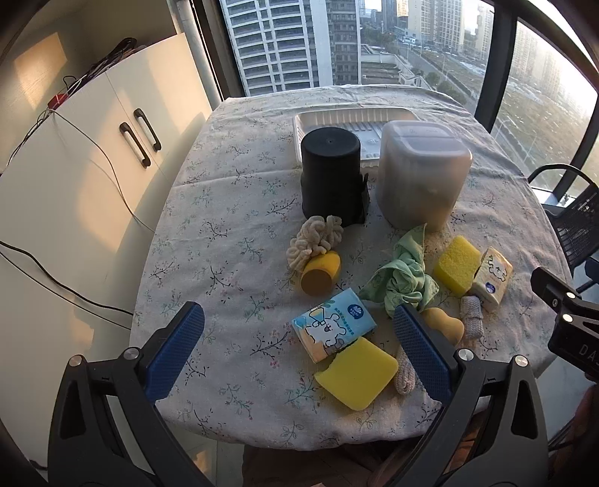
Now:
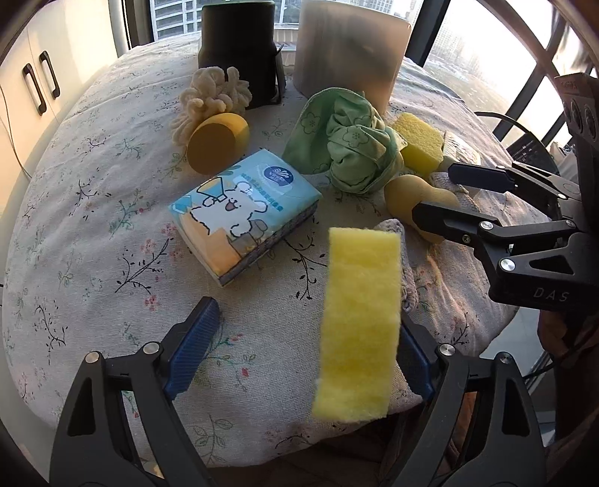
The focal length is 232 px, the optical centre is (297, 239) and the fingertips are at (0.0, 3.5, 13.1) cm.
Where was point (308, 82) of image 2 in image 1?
[386, 204]
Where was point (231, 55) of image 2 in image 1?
[328, 195]
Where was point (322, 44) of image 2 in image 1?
[398, 186]
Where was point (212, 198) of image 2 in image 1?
[317, 322]
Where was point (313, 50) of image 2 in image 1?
[391, 188]
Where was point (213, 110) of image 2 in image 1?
[317, 252]
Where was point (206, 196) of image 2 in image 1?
[314, 320]
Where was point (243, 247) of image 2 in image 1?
[330, 351]
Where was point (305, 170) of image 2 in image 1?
[372, 301]
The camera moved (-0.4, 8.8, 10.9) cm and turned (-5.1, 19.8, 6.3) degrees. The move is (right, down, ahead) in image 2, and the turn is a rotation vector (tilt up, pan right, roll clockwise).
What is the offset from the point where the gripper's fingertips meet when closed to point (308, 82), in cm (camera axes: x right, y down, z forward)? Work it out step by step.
Same point in image 1: (386, 204)
Lens distortion: too large to triangulate
Depth by eye ≈ 20.7 cm
Right of the camera ≈ 1.1 cm
Down from the camera ≈ -16.9 cm
Offset = (right, down, depth) - fingertips = (1.1, -16.9, 20.7) - (0.0, 3.5, 13.1) = (1.1, -20.4, 7.6) cm
Between the fingers? no
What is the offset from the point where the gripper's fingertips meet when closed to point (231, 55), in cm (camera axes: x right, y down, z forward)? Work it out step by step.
Same point in image 1: (328, 195)
Lens distortion: too large to triangulate
Depth by eye ≈ 15.1 cm
Right of the camera ≈ -5.9 cm
Down from the camera ≈ -16.4 cm
Offset = (right, down, depth) - fingertips = (-5.9, -16.4, 15.1) - (0.0, 3.5, 13.1) = (-5.9, -19.9, 2.0) cm
Between the fingers? no
